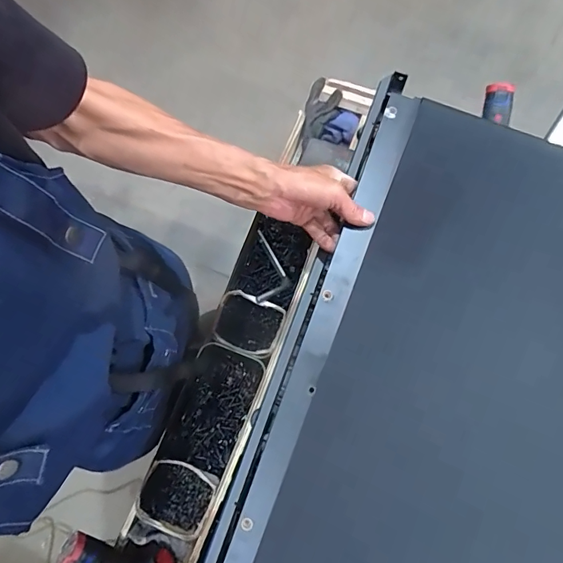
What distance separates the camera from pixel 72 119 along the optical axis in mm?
417

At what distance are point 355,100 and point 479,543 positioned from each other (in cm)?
81.0

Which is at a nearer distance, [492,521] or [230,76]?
[492,521]

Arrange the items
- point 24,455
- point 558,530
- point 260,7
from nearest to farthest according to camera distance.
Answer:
point 24,455 → point 558,530 → point 260,7

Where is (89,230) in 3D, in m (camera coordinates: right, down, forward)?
(-0.149, -0.040, 0.335)

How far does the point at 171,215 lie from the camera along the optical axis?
1.45 metres

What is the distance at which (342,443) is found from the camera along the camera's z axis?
0.54m

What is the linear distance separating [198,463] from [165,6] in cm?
167.2

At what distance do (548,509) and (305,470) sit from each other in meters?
0.26

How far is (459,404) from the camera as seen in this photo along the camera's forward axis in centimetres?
52.3

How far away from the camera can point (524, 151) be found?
0.54m

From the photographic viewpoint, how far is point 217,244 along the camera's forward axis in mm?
1465

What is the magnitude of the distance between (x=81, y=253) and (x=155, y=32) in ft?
5.66

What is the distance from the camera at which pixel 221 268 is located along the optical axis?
4.819ft

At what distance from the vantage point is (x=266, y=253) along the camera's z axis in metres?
0.84

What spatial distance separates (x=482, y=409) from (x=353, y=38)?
56.44 inches

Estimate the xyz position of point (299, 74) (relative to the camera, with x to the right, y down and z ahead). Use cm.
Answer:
(6.5, -74.9, 156.5)

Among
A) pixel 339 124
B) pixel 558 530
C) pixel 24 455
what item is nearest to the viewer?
pixel 24 455

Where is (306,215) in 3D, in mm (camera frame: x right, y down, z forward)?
(30, -81, 529)

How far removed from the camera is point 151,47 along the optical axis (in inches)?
68.83

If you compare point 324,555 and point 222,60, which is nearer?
point 324,555

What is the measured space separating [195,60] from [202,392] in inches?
57.02

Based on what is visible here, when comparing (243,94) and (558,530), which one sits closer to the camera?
(558,530)
